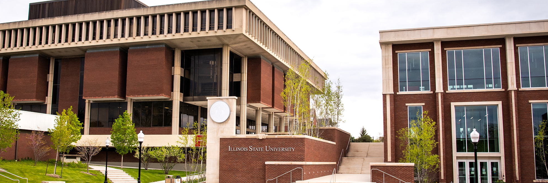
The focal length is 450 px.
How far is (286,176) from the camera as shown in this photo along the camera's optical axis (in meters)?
26.2

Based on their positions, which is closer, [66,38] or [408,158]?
[408,158]

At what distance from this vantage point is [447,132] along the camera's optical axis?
34636 mm

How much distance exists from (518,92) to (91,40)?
43.7m

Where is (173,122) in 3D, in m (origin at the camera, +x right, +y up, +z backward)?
(-11.52, -3.49, -51.18)

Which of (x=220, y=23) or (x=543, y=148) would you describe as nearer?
(x=543, y=148)

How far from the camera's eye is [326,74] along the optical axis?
5036 cm

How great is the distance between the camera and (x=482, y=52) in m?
35.1

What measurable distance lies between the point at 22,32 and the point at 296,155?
46135 mm

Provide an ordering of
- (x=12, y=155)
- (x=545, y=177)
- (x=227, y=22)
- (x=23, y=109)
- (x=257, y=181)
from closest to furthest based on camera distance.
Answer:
1. (x=257, y=181)
2. (x=545, y=177)
3. (x=12, y=155)
4. (x=227, y=22)
5. (x=23, y=109)

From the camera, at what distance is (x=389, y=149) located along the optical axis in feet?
115

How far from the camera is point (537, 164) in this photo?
3307cm

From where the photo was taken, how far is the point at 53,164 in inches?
1614

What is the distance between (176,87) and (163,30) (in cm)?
660

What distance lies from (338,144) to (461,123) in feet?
33.4

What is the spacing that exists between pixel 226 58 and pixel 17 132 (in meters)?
24.4

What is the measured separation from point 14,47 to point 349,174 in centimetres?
4584

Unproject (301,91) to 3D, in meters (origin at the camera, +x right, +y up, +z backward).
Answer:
(2.33, 0.02, -39.81)

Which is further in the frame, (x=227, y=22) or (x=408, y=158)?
(x=227, y=22)

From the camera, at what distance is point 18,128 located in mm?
36503

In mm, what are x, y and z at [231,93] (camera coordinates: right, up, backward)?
(-5363, -311, -56121)

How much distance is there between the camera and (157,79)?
50.0m

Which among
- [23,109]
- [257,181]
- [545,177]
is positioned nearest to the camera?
[257,181]
